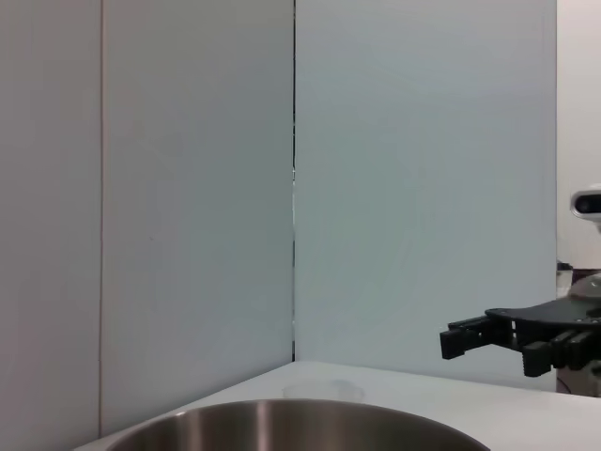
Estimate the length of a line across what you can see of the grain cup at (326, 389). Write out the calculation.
Actual span ≈ 10.4 cm
Edges: (285, 387), (363, 392)
Apparent span = √((363 - 285)² + (392 - 387)²) = 78 px
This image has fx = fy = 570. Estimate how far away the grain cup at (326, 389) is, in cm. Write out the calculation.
Depth = focal length × actual span / apparent span = 570 × 10.4 / 78 = 76.0 cm
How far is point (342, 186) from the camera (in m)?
0.89
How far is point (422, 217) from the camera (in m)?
0.84
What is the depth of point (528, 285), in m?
0.78
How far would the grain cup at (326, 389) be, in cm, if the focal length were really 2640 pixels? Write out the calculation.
Depth = focal length × actual span / apparent span = 2640 × 10.4 / 78 = 352.0 cm
